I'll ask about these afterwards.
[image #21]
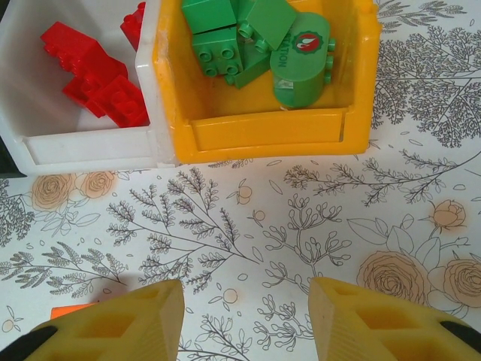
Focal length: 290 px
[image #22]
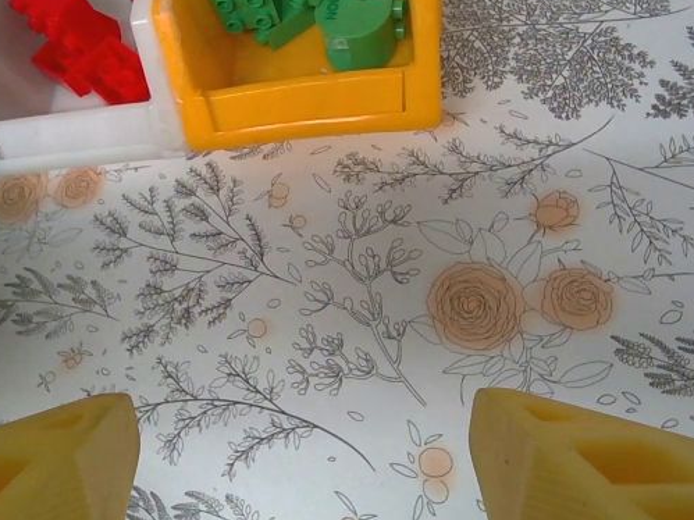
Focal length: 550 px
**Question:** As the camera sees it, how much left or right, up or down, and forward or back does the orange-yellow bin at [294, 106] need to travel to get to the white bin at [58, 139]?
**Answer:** 4.7 inches left / 0.5 inches down / 1.0 inches forward

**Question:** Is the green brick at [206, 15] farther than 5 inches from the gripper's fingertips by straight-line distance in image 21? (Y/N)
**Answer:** Y

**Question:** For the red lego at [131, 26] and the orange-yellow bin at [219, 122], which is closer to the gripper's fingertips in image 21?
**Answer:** The orange-yellow bin

